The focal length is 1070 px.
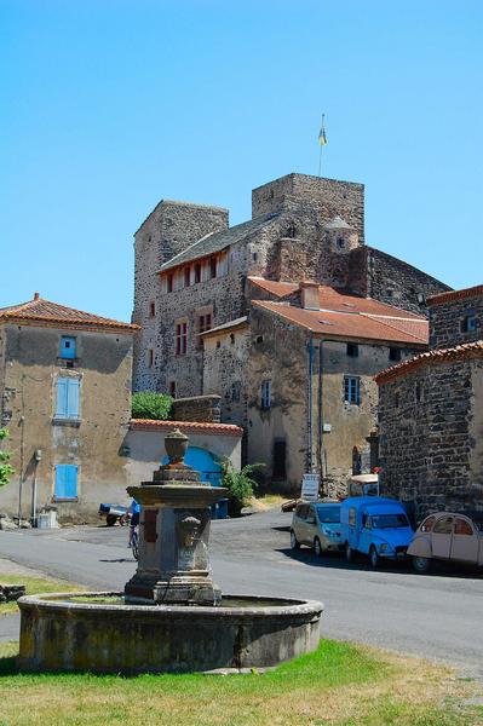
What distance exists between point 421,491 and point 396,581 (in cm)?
696

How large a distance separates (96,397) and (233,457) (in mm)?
5915

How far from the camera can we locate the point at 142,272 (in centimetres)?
6200

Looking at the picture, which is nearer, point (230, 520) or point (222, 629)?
point (222, 629)

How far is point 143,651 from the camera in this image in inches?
414

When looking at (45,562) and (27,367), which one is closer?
(45,562)

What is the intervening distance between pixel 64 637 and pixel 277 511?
2822 cm

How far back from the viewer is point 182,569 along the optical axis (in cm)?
1223

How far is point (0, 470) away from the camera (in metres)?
19.8

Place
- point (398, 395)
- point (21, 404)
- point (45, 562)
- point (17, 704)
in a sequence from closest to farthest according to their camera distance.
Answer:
point (17, 704)
point (45, 562)
point (398, 395)
point (21, 404)

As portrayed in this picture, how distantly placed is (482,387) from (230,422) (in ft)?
68.7

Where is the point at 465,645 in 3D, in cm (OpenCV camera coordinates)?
(257, 324, 1223)

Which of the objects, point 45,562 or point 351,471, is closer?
point 45,562

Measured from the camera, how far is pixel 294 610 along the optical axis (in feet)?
36.2

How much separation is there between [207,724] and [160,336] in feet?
164

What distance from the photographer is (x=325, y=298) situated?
50.2 m

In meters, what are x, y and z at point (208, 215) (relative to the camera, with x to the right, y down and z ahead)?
(-1.91, -8.60, 62.41)

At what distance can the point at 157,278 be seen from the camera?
59250 millimetres

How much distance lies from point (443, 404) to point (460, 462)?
1719 millimetres

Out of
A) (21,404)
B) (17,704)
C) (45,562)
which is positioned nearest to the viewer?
(17,704)

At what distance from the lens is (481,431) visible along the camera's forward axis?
26.1m

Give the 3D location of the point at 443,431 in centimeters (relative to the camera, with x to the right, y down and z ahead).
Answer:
(519, 176, 2739)

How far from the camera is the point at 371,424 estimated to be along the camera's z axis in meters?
42.6
